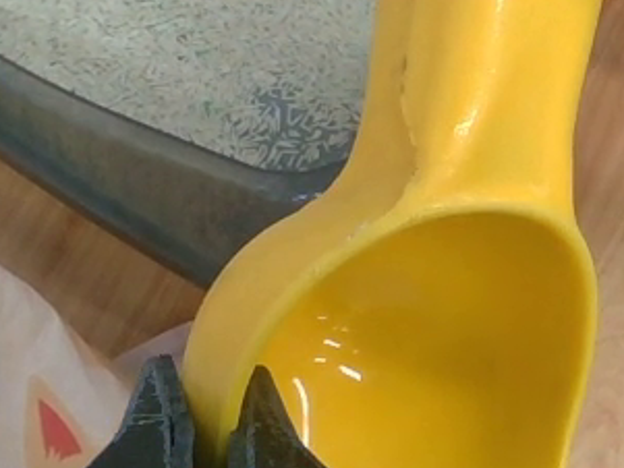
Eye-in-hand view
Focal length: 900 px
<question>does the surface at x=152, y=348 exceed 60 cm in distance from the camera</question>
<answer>nope</answer>
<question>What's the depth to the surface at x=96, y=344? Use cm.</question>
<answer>It's 43.0 cm away.</answer>
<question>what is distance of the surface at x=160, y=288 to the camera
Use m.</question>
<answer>Its depth is about 0.443 m.</answer>
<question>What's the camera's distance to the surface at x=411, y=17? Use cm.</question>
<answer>Maybe 11.4 cm.</answer>
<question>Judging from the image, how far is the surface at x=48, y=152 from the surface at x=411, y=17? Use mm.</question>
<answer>Roughly 302 mm in a straight line.</answer>
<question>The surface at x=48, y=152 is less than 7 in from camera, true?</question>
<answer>nope</answer>
